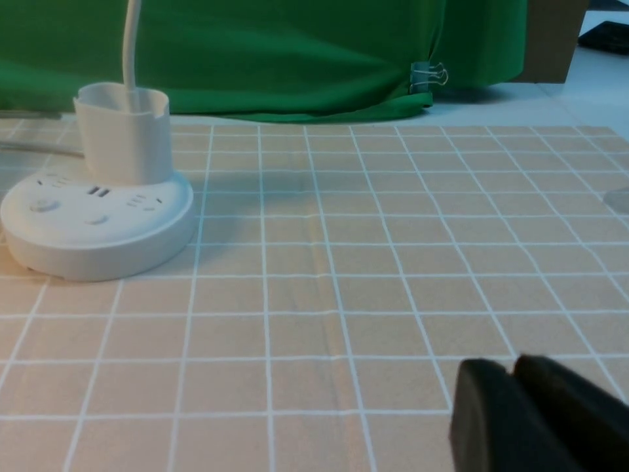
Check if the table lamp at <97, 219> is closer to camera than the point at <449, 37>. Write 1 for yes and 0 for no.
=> 1
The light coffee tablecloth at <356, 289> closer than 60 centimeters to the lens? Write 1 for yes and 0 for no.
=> 1
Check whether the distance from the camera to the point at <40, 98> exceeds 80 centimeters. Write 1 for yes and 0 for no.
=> 0
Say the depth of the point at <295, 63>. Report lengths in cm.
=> Estimated at 59.8 centimeters.
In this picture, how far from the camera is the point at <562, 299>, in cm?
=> Looks like 39.5 centimeters.
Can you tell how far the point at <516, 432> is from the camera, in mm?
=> The point at <516, 432> sits about 86 millimeters away.
